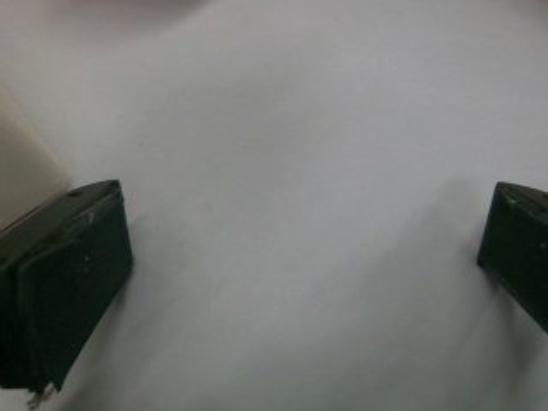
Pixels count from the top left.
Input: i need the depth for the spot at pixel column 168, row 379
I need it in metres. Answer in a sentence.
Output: The range from the camera to the spot at pixel column 168, row 379 is 0.087 m.
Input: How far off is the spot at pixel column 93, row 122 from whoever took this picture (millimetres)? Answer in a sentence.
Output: The distance between the lens and the spot at pixel column 93, row 122 is 115 mm.
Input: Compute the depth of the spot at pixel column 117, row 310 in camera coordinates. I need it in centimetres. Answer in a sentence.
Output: From the viewpoint of this photo, the spot at pixel column 117, row 310 is 8.7 cm away.
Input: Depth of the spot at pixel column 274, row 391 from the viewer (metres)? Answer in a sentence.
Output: The range from the camera to the spot at pixel column 274, row 391 is 0.086 m.
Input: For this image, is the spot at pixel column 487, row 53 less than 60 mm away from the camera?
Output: nope
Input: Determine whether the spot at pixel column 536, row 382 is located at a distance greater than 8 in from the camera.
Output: nope
